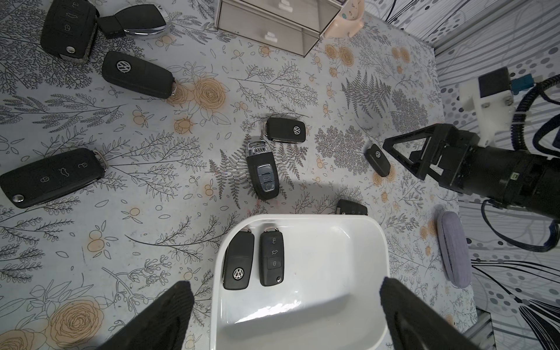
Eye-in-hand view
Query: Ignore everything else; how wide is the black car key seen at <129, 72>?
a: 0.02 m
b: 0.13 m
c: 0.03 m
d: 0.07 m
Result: c: 0.03 m
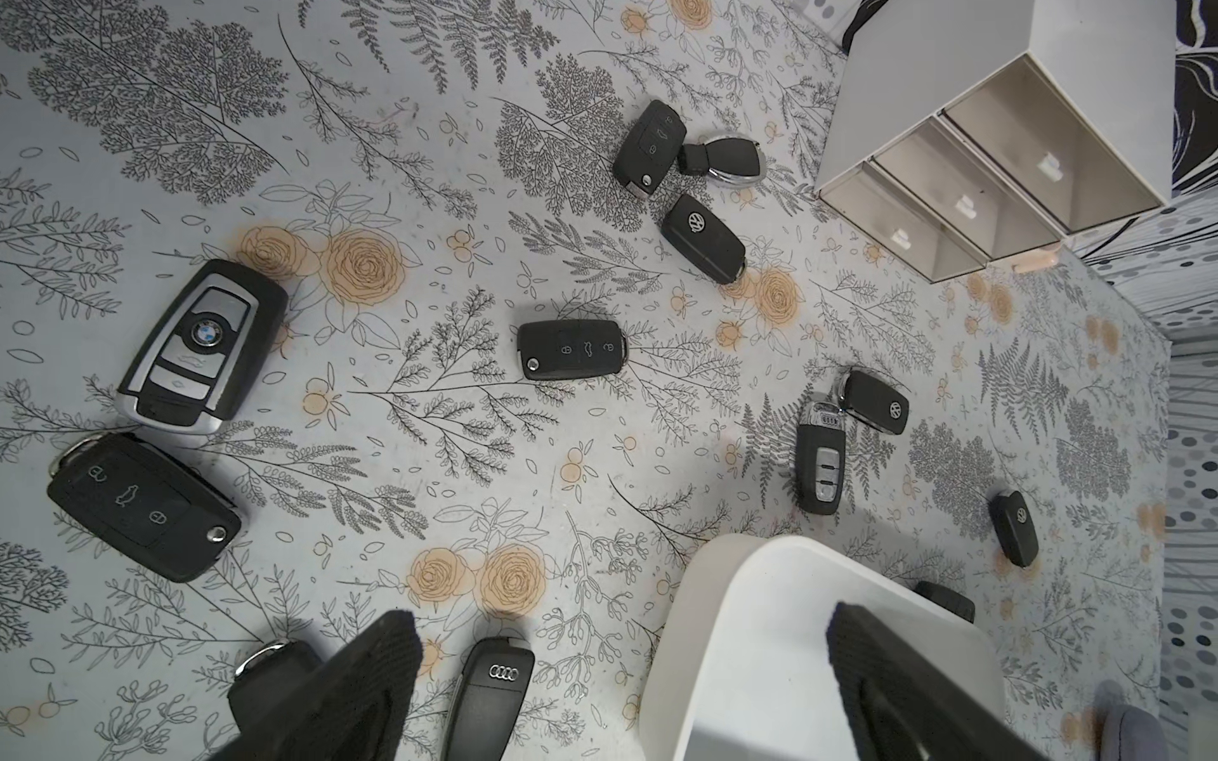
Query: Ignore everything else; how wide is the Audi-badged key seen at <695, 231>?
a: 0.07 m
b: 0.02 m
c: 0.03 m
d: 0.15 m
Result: c: 0.03 m
